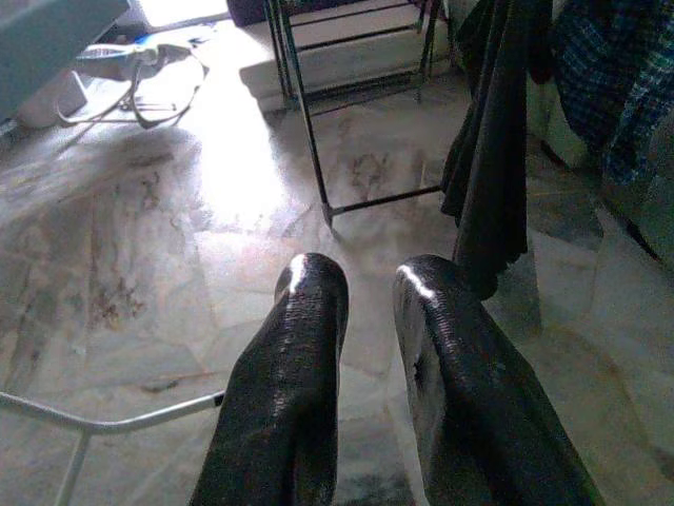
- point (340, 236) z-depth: 120.9 centimeters
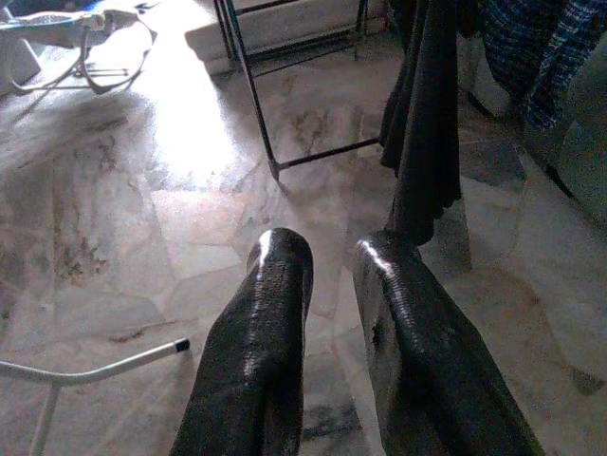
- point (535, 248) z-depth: 92.5 centimeters
